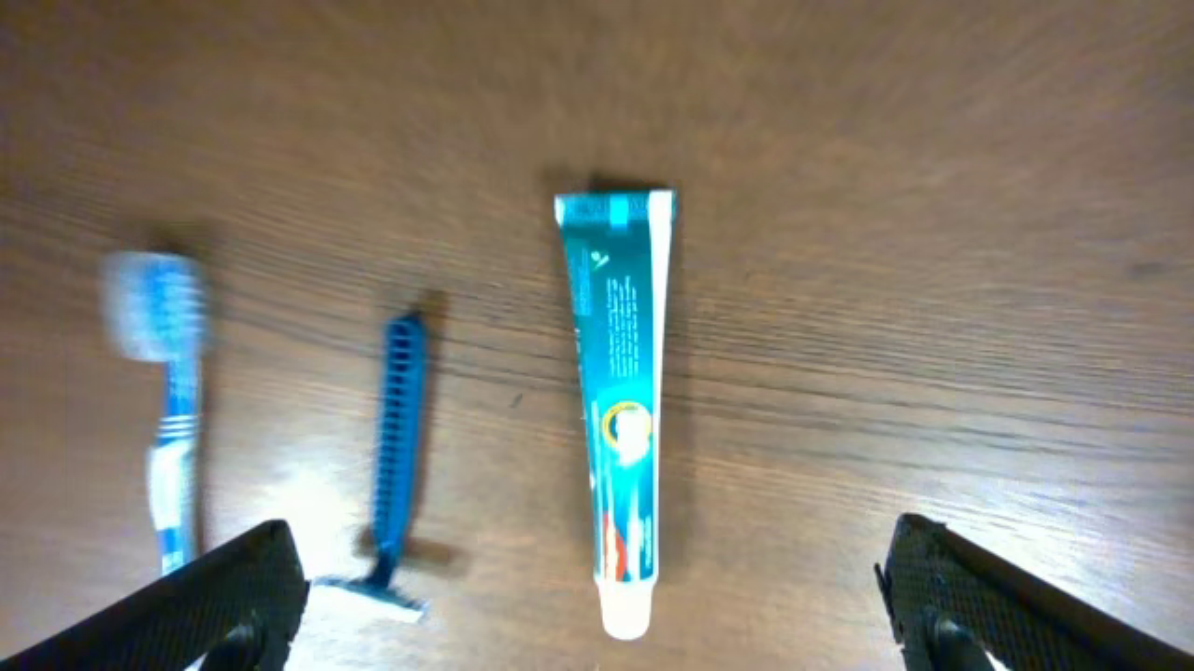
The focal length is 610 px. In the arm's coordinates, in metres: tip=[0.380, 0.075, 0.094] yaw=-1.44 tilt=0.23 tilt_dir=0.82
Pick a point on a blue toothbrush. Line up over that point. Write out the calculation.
Blue toothbrush: at (155, 282)
Spot straight below the gripper: (640, 370)
Error right in the image ≈ -0.162 m
Error up in the image ≈ 0.020 m
Image right, in the arm's axes = (cos(yaw), sin(yaw)) = (cos(-1.44), sin(-1.44)) = (0.130, -0.991)
Image up, in the arm's axes = (-sin(yaw), cos(yaw)) = (0.991, 0.130)
Move = error right × image right + error up × image up = -0.162 × (0.130, -0.991) + 0.020 × (0.991, 0.130) = (-0.001, 0.163) m
Target = tip + move = (0.380, 0.075) + (-0.001, 0.163) = (0.379, 0.238) m
Distance to move = √((-0.001)² + 0.163²) = 0.163 m
Lined up before the move (within 0.02 m)? 0.163 ≥ 0.02, so no
